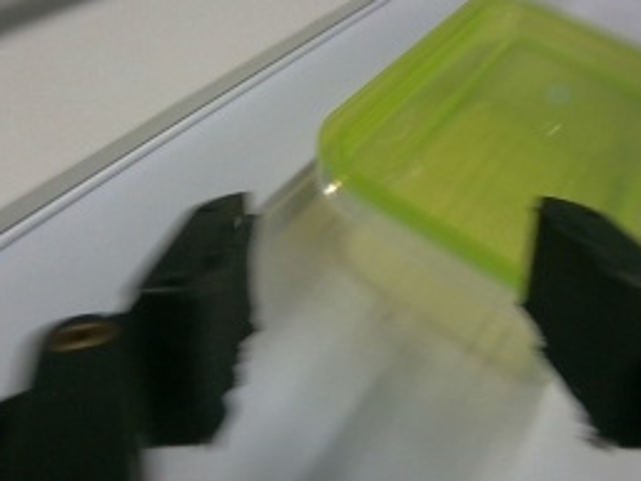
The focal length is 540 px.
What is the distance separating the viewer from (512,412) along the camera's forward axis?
163 mm

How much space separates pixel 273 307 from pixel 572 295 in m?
0.11

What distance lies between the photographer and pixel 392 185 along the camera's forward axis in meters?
0.21

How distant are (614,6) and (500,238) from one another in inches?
9.80

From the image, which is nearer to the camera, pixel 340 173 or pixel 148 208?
pixel 340 173

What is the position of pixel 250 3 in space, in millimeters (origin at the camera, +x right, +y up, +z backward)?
(-34, 114, -258)

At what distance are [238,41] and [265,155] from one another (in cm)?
6.1

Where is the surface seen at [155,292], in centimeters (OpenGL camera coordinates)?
(-2.1, -0.7, -7.1)

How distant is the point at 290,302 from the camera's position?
17.6cm

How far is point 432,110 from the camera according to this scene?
0.805 ft

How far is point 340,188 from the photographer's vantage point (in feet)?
0.49

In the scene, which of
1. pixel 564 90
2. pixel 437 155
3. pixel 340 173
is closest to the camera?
pixel 340 173

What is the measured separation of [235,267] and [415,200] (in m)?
0.14

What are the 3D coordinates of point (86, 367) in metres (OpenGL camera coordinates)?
(-0.027, -0.015, -0.064)

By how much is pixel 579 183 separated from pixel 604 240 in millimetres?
165

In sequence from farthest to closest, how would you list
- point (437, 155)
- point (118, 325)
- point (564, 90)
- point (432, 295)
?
point (564, 90) > point (437, 155) > point (432, 295) > point (118, 325)

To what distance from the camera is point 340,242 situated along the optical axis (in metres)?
0.19

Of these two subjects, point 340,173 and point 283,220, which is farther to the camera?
point 283,220

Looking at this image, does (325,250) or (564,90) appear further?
(564,90)

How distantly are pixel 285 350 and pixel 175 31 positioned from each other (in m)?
0.15

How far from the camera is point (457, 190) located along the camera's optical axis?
21.8cm

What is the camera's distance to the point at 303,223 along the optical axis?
19.7 cm

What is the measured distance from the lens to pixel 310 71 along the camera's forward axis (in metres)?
0.25
